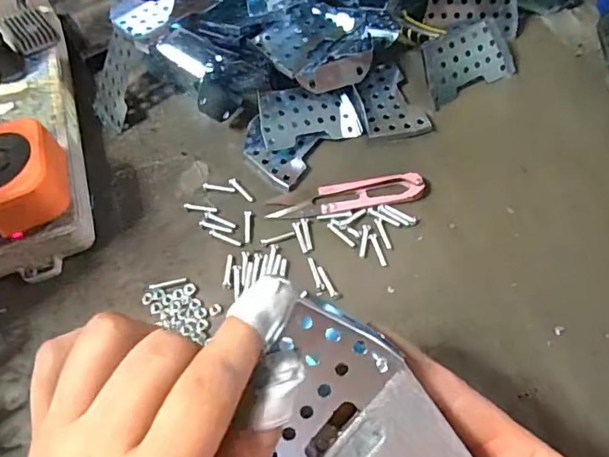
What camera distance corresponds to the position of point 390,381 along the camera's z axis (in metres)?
0.190

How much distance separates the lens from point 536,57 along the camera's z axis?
0.411 meters

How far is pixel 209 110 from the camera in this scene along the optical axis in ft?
1.210

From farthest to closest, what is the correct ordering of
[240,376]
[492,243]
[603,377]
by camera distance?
[492,243]
[603,377]
[240,376]

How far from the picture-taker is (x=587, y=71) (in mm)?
396

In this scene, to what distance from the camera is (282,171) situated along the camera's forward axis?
0.366 metres

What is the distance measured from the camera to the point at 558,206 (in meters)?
0.339

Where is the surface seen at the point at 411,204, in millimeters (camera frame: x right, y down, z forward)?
(70, -16, 347)

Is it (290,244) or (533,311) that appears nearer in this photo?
(533,311)

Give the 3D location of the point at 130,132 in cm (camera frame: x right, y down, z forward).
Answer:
(-12.9, -7.2, 39.7)

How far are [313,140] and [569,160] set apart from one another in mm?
175

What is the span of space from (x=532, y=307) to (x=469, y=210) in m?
0.072

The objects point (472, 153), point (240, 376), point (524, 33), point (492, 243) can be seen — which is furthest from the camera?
point (524, 33)

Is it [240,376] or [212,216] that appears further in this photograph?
[212,216]

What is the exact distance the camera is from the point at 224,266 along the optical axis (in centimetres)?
33.3

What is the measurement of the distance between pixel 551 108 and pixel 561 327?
170 mm

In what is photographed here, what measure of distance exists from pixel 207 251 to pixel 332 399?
174 millimetres

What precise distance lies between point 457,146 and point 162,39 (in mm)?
215

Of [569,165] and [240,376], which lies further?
[569,165]

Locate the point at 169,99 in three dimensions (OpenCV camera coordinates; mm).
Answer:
(-105, -101, 416)

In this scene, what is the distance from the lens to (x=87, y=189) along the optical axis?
14.50 inches

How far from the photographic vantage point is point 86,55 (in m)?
0.429

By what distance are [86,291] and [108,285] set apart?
0.014 m
